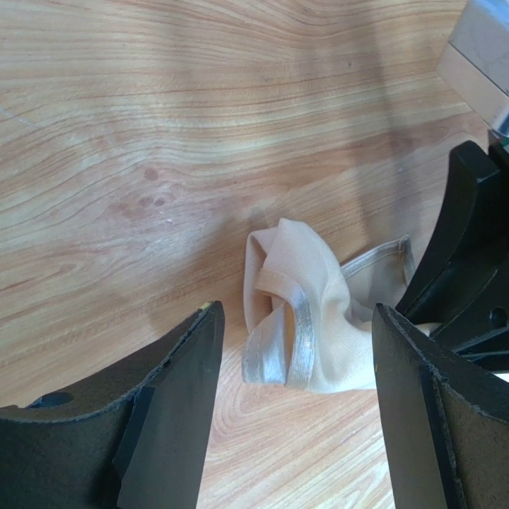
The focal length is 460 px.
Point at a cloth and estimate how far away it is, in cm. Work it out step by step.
Position in the image: (310, 297)
Edges: (311, 391), (331, 250)
Apparent size = √((331 − 311)² + (391 − 250)²) = 142 px
Physical size ≈ 5.9 cm
Depth = focal length × physical size / apparent size = 460 × 5.9 / 142 = 19.1 cm
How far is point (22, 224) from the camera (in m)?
0.157
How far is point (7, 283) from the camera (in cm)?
15.5
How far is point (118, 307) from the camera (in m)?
0.177
